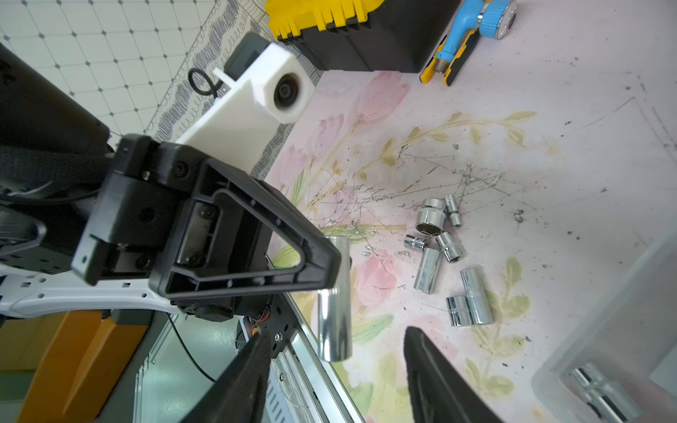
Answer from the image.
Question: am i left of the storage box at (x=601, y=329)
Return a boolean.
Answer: True

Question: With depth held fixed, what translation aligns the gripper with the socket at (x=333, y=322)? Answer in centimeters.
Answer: 0.2 cm to the left; 0.4 cm up.

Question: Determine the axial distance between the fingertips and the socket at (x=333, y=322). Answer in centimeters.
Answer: Approximately 0.6 cm.

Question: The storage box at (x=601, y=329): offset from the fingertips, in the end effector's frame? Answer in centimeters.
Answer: 20.1 cm to the right; 7.1 cm down; 6.1 cm forward.

